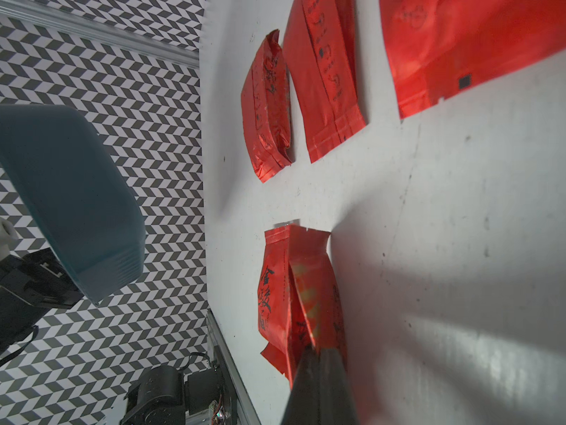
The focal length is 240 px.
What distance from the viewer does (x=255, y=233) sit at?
250mm

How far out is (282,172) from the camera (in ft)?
0.615

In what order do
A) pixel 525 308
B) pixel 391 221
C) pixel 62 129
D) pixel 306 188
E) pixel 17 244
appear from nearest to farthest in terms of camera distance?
pixel 525 308 → pixel 391 221 → pixel 306 188 → pixel 62 129 → pixel 17 244

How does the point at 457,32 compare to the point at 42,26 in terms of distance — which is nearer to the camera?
the point at 457,32

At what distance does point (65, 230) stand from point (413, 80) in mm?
244

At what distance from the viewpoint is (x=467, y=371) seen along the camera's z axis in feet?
0.229

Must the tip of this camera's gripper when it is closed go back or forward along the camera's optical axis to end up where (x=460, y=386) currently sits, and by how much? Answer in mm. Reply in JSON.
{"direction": "back", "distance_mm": 20}

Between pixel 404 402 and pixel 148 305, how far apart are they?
2.456 ft

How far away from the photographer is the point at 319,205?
0.142 metres

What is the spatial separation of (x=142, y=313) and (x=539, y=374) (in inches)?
31.50

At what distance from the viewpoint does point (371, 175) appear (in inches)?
4.12

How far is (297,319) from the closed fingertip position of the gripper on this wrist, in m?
0.014

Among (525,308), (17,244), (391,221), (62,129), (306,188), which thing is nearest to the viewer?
(525,308)

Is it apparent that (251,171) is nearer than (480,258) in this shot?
No

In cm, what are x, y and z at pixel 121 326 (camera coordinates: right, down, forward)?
(-42.7, 28.2, 65.4)

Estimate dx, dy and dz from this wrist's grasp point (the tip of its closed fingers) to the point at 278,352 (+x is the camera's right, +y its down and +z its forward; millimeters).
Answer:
(-14, 38, 73)

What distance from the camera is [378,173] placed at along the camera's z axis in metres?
0.101

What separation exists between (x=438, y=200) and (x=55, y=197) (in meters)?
0.251

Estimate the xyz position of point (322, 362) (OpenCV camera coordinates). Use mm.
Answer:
(14, 47, 77)

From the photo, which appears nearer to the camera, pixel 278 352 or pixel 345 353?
pixel 345 353

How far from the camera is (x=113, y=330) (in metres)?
0.647

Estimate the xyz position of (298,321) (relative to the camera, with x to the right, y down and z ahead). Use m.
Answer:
(0.007, 0.043, 0.100)

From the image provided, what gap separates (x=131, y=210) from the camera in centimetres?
23.2

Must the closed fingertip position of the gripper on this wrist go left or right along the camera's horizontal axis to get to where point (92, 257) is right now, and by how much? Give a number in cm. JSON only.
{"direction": "left", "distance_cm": 17.2}

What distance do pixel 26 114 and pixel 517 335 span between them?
0.306 meters

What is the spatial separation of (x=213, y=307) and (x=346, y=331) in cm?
43.9

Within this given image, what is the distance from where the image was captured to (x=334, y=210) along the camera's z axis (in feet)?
0.423
